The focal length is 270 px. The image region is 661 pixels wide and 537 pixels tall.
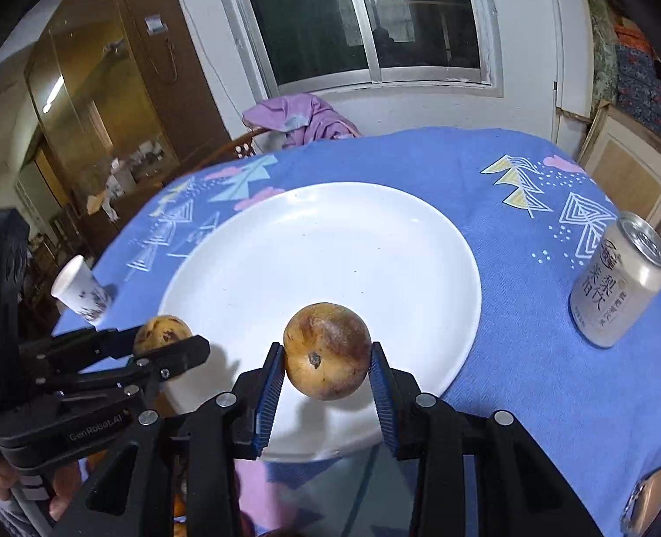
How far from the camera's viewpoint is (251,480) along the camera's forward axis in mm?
127

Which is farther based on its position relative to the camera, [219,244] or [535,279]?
[219,244]

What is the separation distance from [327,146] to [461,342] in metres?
0.401

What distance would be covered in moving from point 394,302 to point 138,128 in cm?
148.6

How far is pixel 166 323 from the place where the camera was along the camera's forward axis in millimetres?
146

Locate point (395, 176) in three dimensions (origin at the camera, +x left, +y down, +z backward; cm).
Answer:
(-8.4, -12.0, -32.8)

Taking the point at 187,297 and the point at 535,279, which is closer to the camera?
the point at 535,279

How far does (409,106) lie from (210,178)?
3.191ft

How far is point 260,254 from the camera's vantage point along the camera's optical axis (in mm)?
266

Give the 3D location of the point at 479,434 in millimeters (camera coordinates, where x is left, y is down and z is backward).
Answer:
(-47, 51, -62)

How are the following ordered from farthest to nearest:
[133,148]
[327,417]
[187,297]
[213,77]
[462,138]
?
[133,148] > [213,77] > [462,138] > [187,297] > [327,417]

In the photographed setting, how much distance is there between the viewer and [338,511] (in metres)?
0.107

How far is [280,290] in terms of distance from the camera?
8.99 inches

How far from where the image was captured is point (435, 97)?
0.953 meters

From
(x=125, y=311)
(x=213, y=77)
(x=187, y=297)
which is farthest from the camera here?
(x=213, y=77)

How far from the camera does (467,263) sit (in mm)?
172

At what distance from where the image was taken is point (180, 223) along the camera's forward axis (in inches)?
15.32

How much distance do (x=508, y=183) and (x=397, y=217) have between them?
0.168 metres

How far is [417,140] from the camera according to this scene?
0.391 m

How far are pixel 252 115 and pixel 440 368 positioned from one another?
1.120 meters

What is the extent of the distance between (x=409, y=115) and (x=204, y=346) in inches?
49.27

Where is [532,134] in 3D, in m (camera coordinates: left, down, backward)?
(-0.964, -0.659, -0.895)

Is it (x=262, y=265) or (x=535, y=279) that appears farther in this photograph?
(x=262, y=265)
